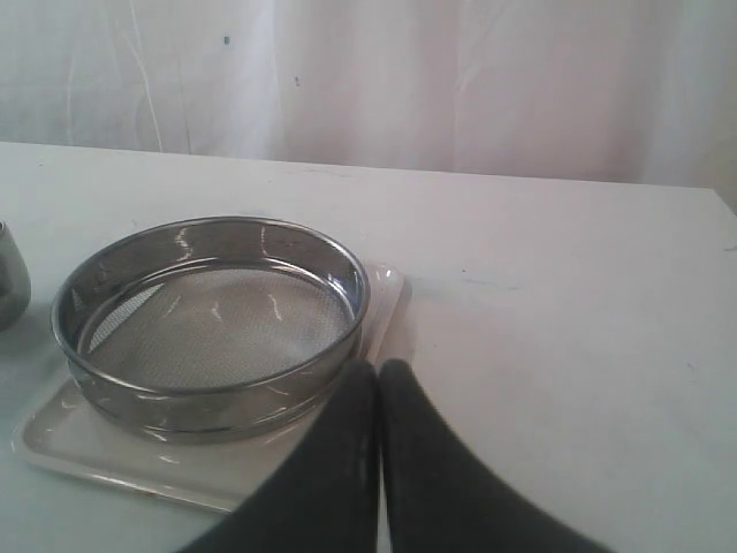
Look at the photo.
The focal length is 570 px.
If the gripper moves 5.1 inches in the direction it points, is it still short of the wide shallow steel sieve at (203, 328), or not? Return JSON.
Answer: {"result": true}
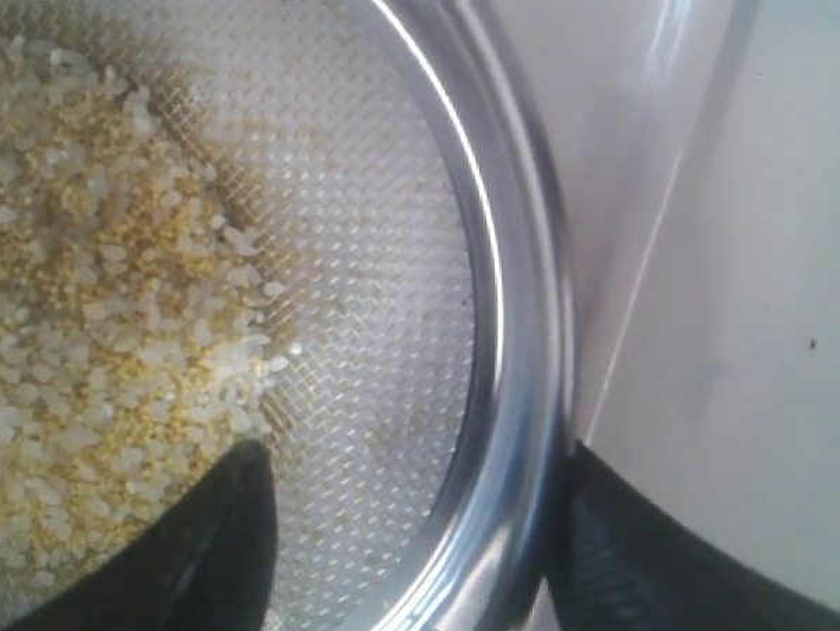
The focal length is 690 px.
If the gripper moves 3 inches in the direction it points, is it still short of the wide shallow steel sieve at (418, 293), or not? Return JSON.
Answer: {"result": false}
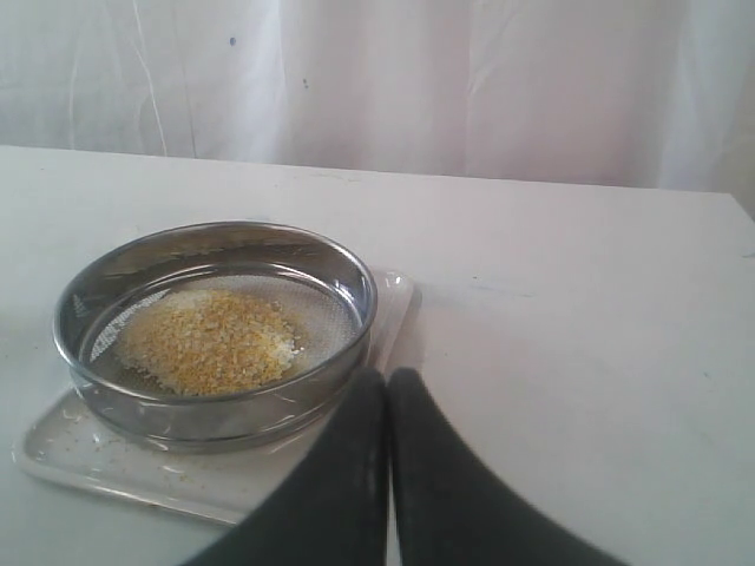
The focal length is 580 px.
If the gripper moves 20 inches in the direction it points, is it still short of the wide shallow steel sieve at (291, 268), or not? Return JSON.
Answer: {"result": false}
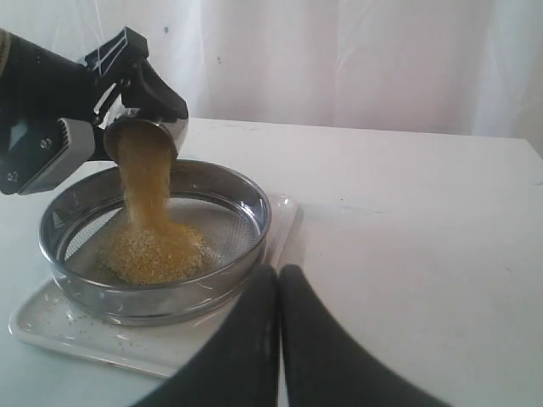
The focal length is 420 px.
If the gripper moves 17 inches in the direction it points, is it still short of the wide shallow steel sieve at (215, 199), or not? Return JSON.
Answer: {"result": false}
